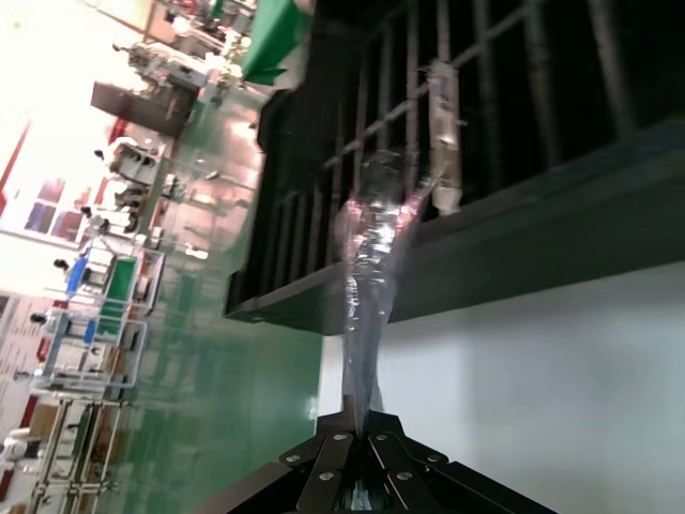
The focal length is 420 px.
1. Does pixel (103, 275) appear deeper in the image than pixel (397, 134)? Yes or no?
yes
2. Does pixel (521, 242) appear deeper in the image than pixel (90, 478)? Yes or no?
no
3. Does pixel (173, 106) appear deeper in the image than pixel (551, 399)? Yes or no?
yes
